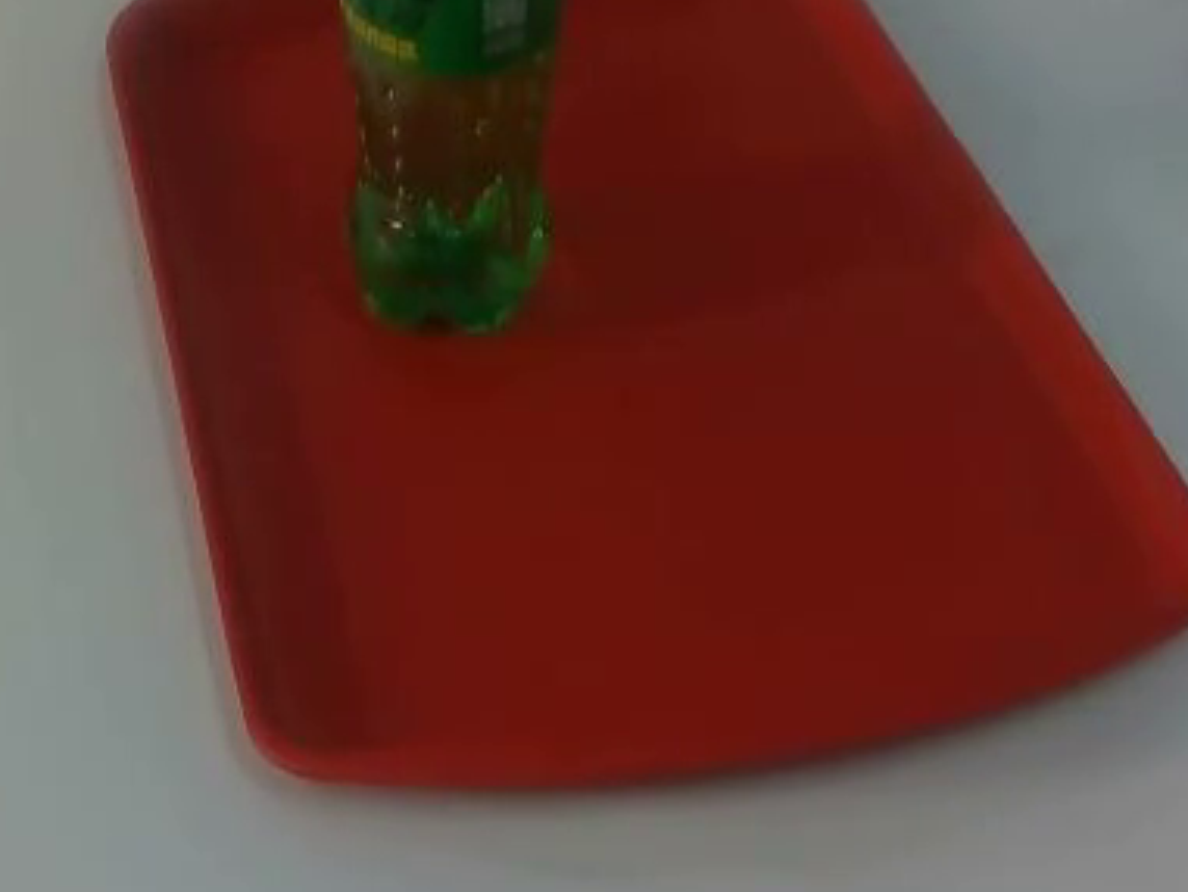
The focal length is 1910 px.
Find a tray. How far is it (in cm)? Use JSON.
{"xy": [774, 528], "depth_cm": 51.9}
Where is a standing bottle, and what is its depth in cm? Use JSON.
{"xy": [453, 92], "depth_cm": 50.7}
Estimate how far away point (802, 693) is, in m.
0.48
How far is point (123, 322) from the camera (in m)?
0.59
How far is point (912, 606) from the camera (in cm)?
50.0
